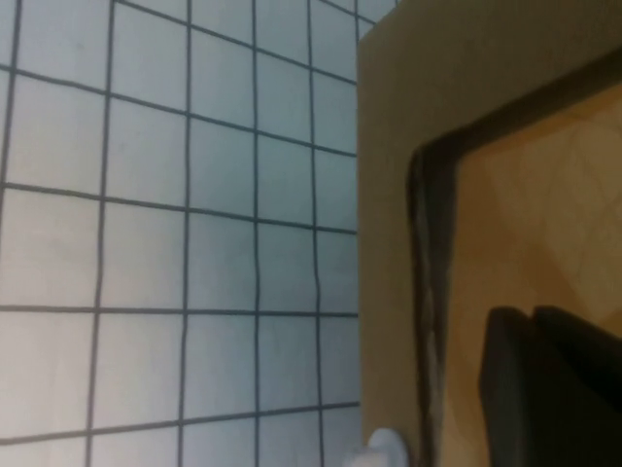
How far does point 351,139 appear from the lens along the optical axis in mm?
369

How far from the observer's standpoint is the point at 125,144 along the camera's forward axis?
0.271m

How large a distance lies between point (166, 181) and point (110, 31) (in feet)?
0.244

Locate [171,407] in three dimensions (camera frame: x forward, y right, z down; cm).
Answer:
(26.0, -5.8, 7.4)

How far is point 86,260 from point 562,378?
211 millimetres

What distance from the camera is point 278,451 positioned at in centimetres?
28.9

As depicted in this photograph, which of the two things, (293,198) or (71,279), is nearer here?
(71,279)

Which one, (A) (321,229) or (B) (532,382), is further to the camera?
(A) (321,229)

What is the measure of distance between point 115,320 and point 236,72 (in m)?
0.150

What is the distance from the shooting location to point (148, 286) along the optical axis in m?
0.264

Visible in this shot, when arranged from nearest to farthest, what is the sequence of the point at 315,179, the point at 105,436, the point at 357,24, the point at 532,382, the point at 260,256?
the point at 532,382
the point at 105,436
the point at 260,256
the point at 315,179
the point at 357,24

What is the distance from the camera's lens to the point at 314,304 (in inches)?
12.71

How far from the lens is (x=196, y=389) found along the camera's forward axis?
10.59 inches

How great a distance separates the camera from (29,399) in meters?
0.225

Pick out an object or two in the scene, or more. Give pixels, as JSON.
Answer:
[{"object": "small white tab handle", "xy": [384, 449]}]

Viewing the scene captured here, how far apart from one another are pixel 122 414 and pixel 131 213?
0.087 m

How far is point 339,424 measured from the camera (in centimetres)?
31.7

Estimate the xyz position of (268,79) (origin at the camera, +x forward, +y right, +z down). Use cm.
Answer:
(33.4, -2.0, -9.2)
